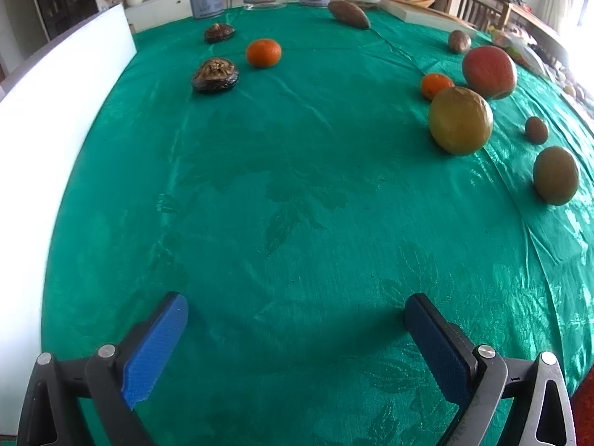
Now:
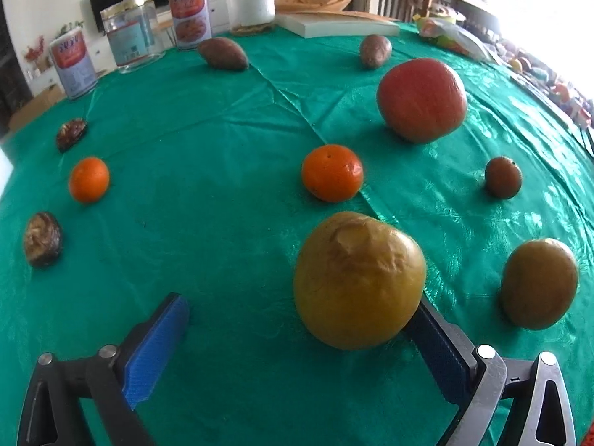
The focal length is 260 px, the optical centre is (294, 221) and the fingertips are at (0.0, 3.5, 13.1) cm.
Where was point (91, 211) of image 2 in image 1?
[263, 72]
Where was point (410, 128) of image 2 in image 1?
[481, 85]
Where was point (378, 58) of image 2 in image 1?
[462, 47]
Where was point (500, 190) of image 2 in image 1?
[533, 138]
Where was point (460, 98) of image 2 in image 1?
[513, 74]
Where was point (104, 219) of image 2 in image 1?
[278, 78]
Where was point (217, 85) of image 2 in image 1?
[349, 33]
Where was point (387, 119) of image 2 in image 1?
[467, 78]
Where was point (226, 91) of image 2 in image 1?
[357, 38]
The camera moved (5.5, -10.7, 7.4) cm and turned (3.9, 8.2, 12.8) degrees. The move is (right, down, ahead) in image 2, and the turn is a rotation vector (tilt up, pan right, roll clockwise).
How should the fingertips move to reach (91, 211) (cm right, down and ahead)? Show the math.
Match in image 1: (263, 72)
Lens distortion: too large to triangulate
Depth by eye ≈ 14.5 cm
Right of the camera ≈ -14.6 cm
Down from the camera ≈ -0.7 cm
Offset = (right, down, depth) - fingertips = (-14.6, -0.7, 14.5) - (0.0, 3.5, 13.1) = (-14.6, -4.2, 1.4) cm
Between the fingers? no
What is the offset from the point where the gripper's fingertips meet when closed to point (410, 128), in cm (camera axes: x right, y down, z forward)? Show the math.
Match in image 1: (481, 85)
Lens distortion: too large to triangulate
Depth by eye ≈ 15.5 cm
Right of the camera ≈ 7.8 cm
Down from the camera ≈ -6.3 cm
Offset = (right, down, depth) - fingertips = (7.8, -6.3, 15.5) - (0.0, 3.5, 13.1) = (7.8, -9.8, 2.4) cm
Between the fingers? no
